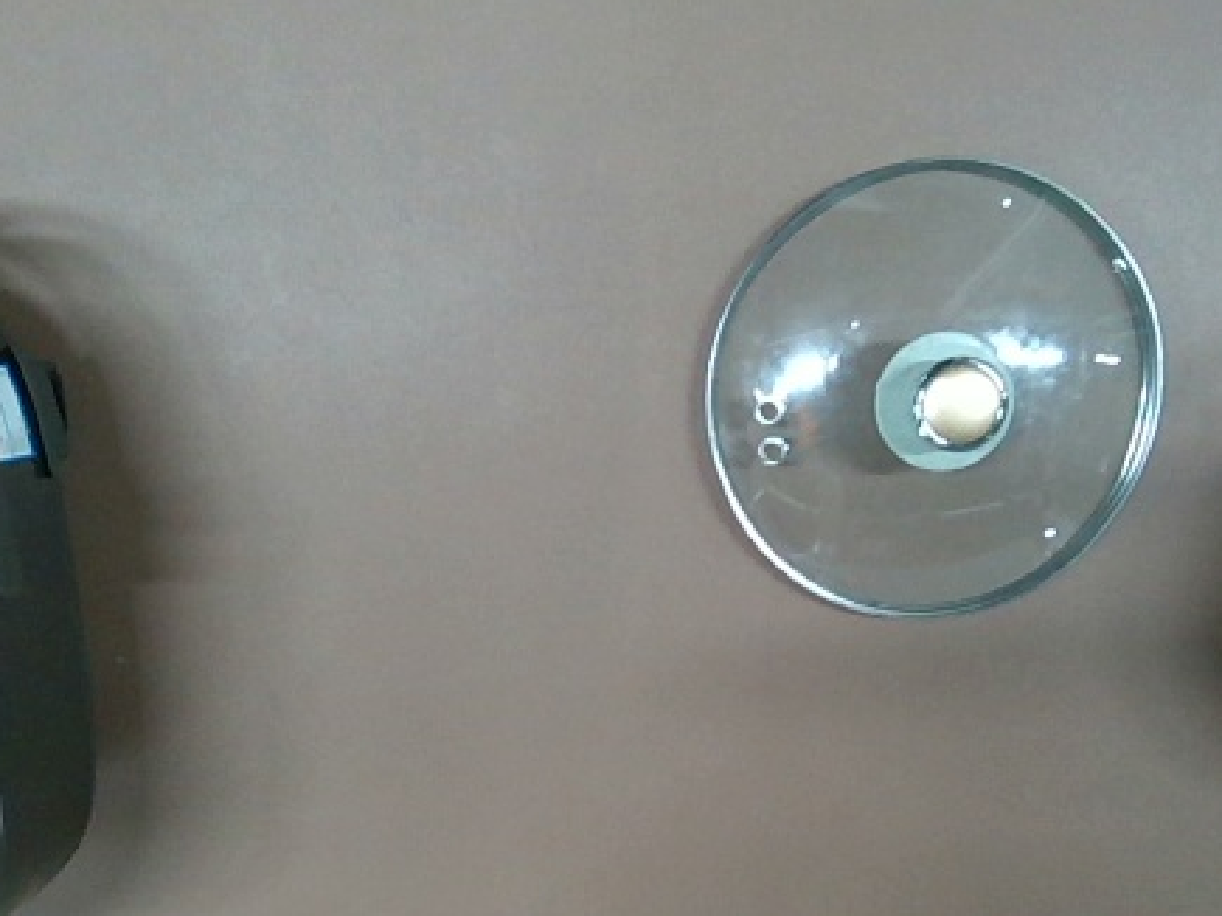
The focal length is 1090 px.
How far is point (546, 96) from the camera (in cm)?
55.5
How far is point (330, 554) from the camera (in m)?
0.610
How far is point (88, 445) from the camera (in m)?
0.599
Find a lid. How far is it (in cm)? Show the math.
Position in the image: (936, 358)
Edges: (709, 387), (1161, 387)
Span in pixels = 1161 - 709 = 452 px
Real span: about 24.2 cm
Distance = focal length * real span / span in pixels = 1090 * 24.2 / 452 = 58.4 cm
